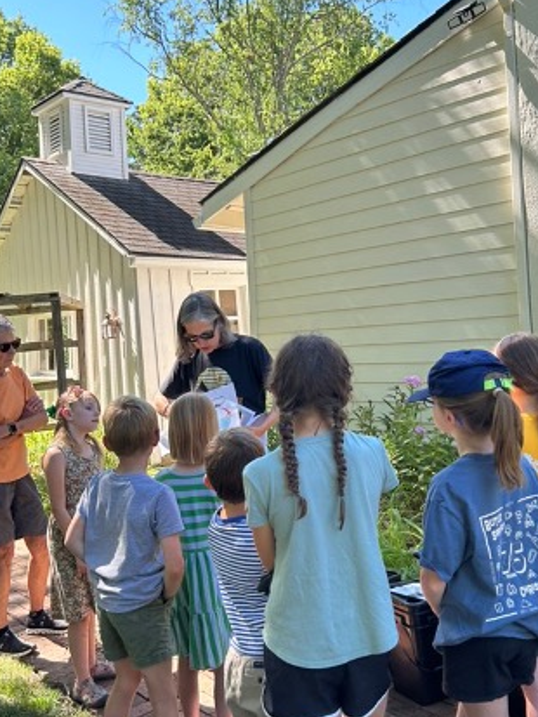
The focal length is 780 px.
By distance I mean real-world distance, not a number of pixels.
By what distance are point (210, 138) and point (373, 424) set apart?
1015 inches

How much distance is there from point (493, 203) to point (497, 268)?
498 mm

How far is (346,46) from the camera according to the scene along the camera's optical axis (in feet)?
71.3

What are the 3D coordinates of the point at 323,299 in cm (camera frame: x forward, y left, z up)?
(753, -53, 57)

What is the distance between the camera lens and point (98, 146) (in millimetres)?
15422

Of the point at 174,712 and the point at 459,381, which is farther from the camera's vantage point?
the point at 174,712

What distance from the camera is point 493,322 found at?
19.6 ft

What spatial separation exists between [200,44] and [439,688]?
21.7m

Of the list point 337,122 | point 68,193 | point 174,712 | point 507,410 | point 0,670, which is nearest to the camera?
point 507,410

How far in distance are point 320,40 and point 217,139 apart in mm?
4894

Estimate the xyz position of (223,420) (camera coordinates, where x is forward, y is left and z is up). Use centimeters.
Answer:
(361, 21, -29)

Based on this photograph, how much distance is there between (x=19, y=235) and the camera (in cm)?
1553

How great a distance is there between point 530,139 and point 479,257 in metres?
0.94

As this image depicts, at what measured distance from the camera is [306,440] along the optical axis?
6.83 ft

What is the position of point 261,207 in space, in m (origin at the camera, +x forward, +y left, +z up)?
(8.18, 0.08, 1.58)

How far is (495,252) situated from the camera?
235 inches

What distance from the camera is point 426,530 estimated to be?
2.11m

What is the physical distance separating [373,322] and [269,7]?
16770 mm

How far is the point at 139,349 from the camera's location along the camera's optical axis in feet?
39.8

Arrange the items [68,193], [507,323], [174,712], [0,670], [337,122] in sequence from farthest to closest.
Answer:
1. [68,193]
2. [337,122]
3. [507,323]
4. [0,670]
5. [174,712]

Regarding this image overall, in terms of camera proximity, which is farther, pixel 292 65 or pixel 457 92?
pixel 292 65

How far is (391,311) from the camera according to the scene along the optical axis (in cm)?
683

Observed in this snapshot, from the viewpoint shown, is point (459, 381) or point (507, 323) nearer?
point (459, 381)
